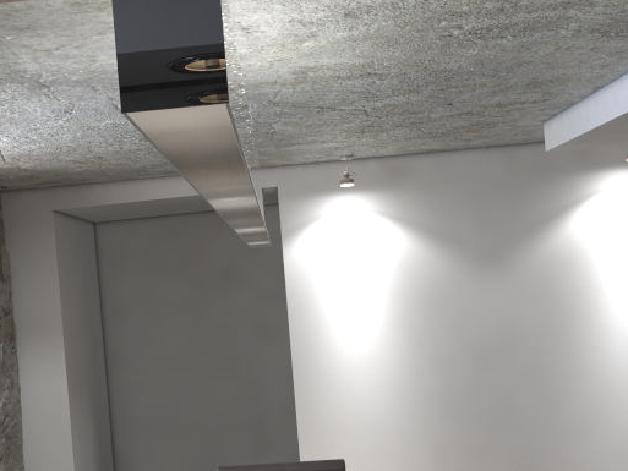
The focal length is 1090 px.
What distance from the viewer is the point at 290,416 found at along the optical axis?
7473 mm

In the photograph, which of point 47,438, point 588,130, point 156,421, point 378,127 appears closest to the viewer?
point 588,130

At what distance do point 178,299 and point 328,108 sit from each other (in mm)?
3509

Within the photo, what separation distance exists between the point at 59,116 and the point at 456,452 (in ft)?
10.9

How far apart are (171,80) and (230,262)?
22.3 ft

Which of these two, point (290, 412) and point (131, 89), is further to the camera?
point (290, 412)

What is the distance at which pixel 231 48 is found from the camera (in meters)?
0.89

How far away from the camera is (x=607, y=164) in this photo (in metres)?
6.22

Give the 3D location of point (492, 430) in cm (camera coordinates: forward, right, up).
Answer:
(614, 99, -108)

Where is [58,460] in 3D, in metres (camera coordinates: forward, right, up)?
(6.06, -1.46, -1.29)

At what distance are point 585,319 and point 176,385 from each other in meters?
2.81

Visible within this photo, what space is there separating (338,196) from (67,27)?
3.69 metres

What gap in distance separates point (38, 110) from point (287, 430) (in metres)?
4.28

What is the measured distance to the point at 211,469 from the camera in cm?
744

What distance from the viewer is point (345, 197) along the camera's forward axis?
6.17 metres

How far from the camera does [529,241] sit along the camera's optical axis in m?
6.19

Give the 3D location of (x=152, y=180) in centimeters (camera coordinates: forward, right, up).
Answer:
(615, -92, 32)

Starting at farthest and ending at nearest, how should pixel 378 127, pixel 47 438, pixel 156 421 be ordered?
pixel 156 421
pixel 47 438
pixel 378 127

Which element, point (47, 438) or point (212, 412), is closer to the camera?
point (47, 438)

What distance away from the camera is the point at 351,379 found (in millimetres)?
6134

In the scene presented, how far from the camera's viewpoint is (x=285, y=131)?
188 inches

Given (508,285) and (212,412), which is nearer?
(508,285)

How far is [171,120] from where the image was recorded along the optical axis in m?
0.77
